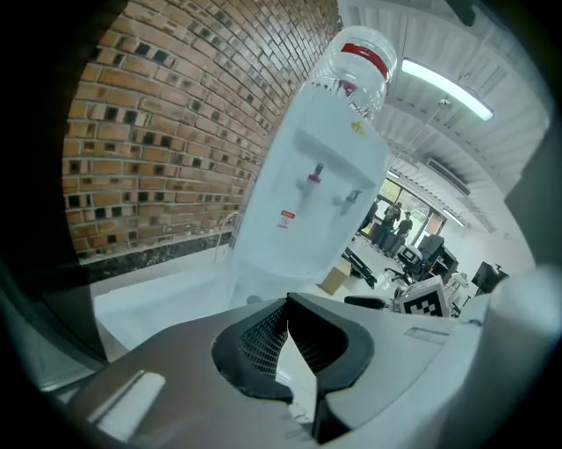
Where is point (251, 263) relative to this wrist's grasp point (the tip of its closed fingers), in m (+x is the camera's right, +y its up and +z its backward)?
(-0.078, -0.031, -0.174)

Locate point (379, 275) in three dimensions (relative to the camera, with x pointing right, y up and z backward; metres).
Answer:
(1.522, -0.796, -1.745)

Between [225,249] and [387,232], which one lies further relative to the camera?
[387,232]

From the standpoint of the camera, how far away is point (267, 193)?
234 mm

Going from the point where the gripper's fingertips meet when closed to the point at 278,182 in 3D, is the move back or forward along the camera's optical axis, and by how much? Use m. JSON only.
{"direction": "forward", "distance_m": 0.125}

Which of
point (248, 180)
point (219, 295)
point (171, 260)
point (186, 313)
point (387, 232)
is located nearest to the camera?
point (186, 313)

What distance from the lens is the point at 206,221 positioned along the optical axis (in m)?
0.761

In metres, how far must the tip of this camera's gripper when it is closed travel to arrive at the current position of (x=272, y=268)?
0.202

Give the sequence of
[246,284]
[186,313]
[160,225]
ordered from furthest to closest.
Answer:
1. [160,225]
2. [246,284]
3. [186,313]

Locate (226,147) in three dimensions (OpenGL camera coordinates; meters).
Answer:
(-0.302, 0.413, -0.612)

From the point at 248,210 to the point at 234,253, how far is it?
0.101 meters

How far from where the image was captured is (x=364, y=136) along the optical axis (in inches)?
8.60

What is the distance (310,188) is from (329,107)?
0.512 ft

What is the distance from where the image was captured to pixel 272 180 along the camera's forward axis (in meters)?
0.225

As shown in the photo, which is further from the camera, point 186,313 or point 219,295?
point 219,295

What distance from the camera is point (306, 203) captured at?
0.928ft

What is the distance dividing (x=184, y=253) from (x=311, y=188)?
843 mm

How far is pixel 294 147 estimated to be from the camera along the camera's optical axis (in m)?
0.206

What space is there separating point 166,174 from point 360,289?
5.727 ft

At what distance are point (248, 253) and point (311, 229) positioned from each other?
0.155 m

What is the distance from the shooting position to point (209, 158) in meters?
0.569

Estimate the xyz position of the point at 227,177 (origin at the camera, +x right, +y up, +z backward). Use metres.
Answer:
(-0.330, 0.287, -0.732)

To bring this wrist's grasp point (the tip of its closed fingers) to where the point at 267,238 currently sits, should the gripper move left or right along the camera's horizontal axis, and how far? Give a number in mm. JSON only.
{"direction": "left", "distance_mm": 44}

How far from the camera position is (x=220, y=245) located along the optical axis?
0.971 metres

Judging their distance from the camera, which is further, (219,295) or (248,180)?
(248,180)

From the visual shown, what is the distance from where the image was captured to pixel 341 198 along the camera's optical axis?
27.6 cm

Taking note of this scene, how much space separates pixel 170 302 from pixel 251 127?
2.824 ft
